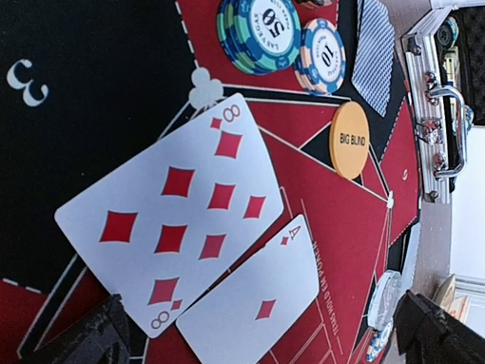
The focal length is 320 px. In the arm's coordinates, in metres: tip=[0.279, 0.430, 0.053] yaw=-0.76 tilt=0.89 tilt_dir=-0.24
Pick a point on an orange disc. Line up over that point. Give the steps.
Orange disc: pixel (349, 135)
Where the gripper would land: (198, 286)
Error right in the picture ≈ 0.110 m
Error up in the picture ≈ 0.059 m
Picture right, in the arm's axes = (cos(yaw), sin(yaw)) = (cos(-0.76), sin(-0.76)) = (0.725, -0.689)
Picture up, in the arm's axes = (-sin(yaw), cos(yaw)) = (0.689, 0.725)
Move = error right · picture right + error up · picture up = 0.110 · (0.725, -0.689) + 0.059 · (0.689, 0.725) = (0.120, -0.033) m
Target = tip + move = (0.279, 0.430) + (0.120, -0.033) = (0.399, 0.397) m
Length of the move = √(0.120² + (-0.033)²) = 0.124 m
Already lined up (within 0.02 m)? 0.124 ≥ 0.02, so no
